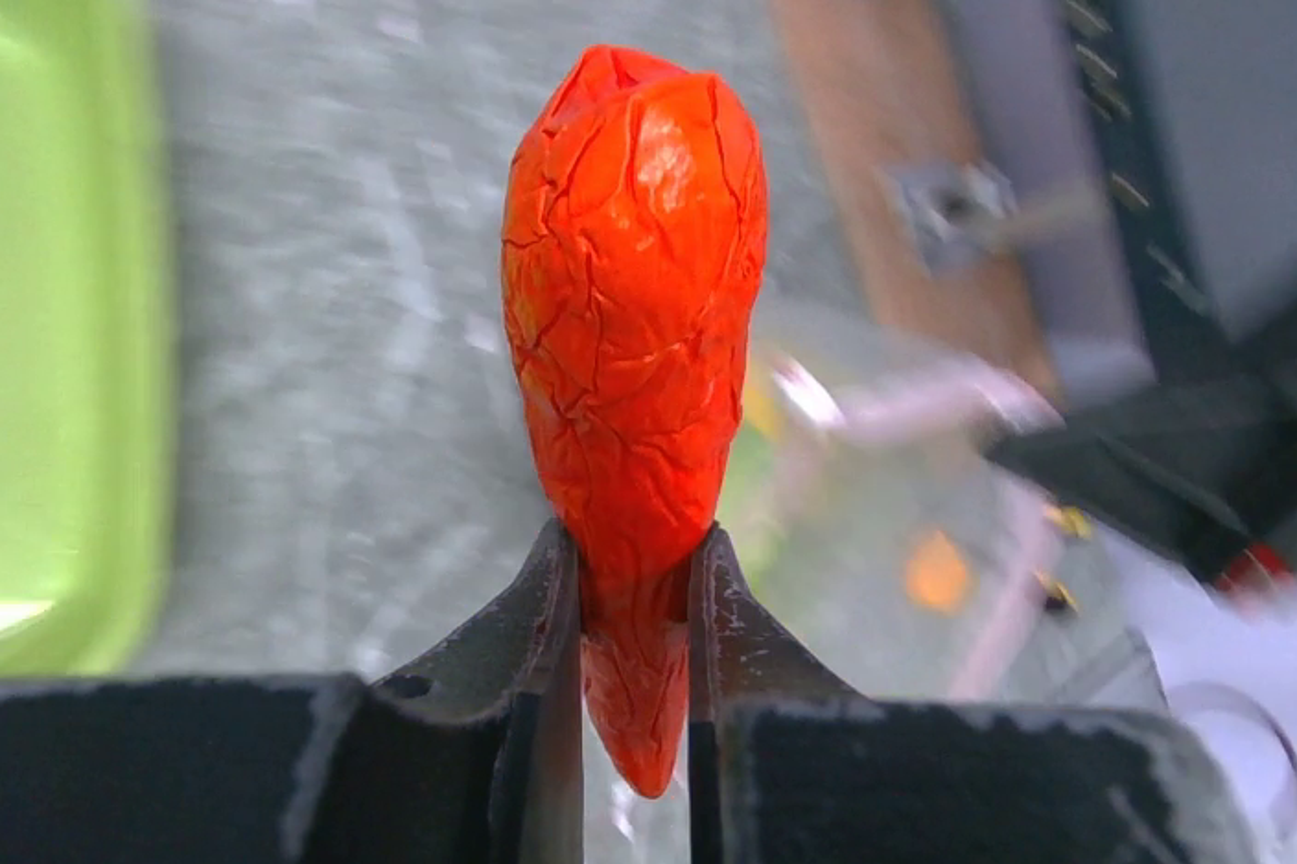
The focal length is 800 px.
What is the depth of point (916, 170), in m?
0.725
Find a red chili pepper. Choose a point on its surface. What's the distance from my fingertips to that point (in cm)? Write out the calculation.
Where the fingertips would meet: pixel (650, 540), depth ≈ 14.9 cm
Red chili pepper: pixel (638, 314), depth ≈ 9.5 cm
Ahead = object depth - fingertip depth = 9.5 - 14.9 = -5.4 cm
Right of the fingertips ≈ 0.1 cm
Down from the fingertips ≈ -3.3 cm
Total distance = √(ahead² + right² + down²) = √((-5.4)² + 0.1² + (-3.3)²) = 6.3 cm
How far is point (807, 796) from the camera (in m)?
0.031
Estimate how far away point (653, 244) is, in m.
0.091
